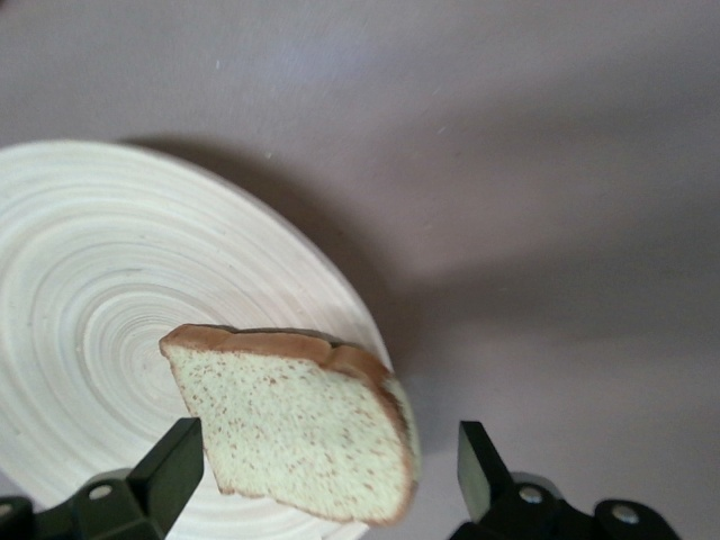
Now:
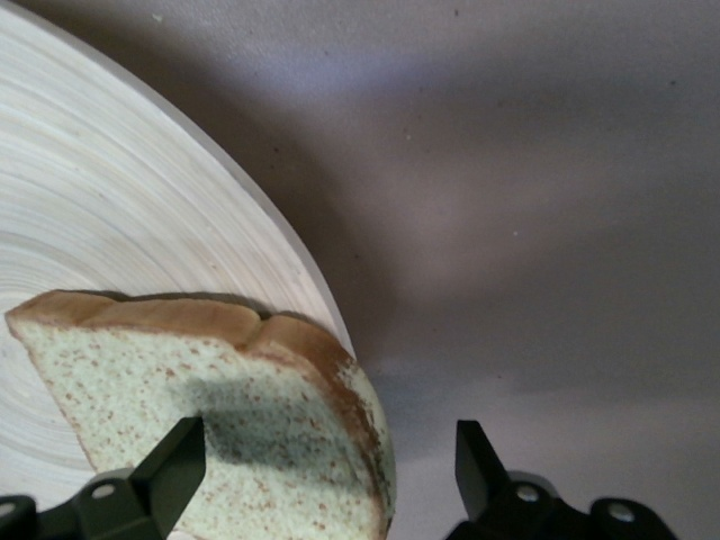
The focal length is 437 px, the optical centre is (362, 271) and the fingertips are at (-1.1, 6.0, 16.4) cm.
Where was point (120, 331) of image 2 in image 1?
[241, 353]
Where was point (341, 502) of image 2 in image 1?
[384, 468]
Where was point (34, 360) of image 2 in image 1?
[174, 372]
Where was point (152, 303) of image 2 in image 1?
[258, 335]
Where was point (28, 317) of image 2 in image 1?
[176, 343]
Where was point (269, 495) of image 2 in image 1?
[334, 465]
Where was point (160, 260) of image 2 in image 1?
[263, 307]
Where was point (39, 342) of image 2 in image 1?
[181, 360]
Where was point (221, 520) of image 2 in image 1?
[298, 486]
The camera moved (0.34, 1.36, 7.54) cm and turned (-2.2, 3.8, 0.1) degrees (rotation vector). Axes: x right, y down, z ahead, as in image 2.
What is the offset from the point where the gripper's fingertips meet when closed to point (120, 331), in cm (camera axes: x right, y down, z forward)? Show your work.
In image 1: (241, 353)
Lens distortion: small
Without the rotation = (241, 353) rotated by (2.2, -3.8, -0.1) degrees = (210, 338)
Shift in x = 210 - 120 = 90 px
Pixels from centre = 210 - 362 = -152 px
Depth = (focal length · move right - pixels from centre · move ahead) / shift = (437 · 0.34 - (-152) · 7.54) / 90 = (148.58 - (-1146.08)) / 90 = 1294.66 / 90 = 14.4 cm
Right of the camera = (x - centre x) · depth / focal length = (120 - 362) · 14.4 / 437 = -8.0 cm
Down from the camera = (y - centre y) · depth / focal length = (331 - 271) · 14.4 / 437 = 2.0 cm
Offset = (right, down, depth) - fingertips = (-8.0, 2.0, 14.4) - (-1.1, 6.0, 16.4) = (-6.9, -4.0, -2.0) cm
Between the fingers? no
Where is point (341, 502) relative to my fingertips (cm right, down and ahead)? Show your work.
In image 1: (384, 468)
Lens distortion: small
Without the rotation = (384, 468) rotated by (2.2, -3.8, -0.1) degrees = (355, 448)
Shift in y = 448 - 502 = -54 px
Pixels from centre = 448 - 271 = 177 px
Depth = (focal length · move down - pixels from centre · move ahead) / shift = (437 · 1.36 - 177 · 7.54) / (-54) = (594.32 - 1334.58) / (-54) = -740.26 / (-54) = 13.7 cm
Right of the camera = (x - centre x) · depth / focal length = (341 - 362) · 13.7 / 437 = -0.7 cm
Down from the camera = (y - centre y) · depth / focal length = (502 - 271) · 13.7 / 437 = 7.2 cm
Offset = (right, down, depth) - fingertips = (-0.7, 7.2, 13.7) - (-1.1, 6.0, 16.4) = (0.4, 1.2, -2.7) cm
Between the fingers? maybe
